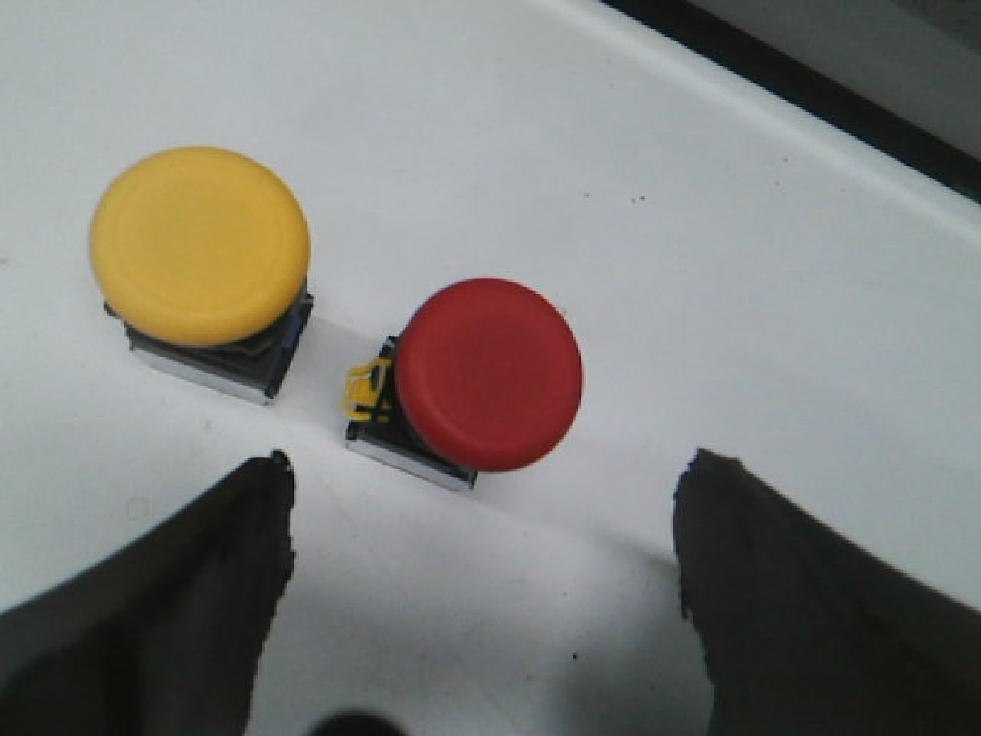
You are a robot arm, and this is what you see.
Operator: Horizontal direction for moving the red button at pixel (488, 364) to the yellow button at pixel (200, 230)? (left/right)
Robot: left
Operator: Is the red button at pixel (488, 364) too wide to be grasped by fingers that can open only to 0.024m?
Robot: yes
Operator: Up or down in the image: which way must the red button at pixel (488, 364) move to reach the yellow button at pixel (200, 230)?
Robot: up
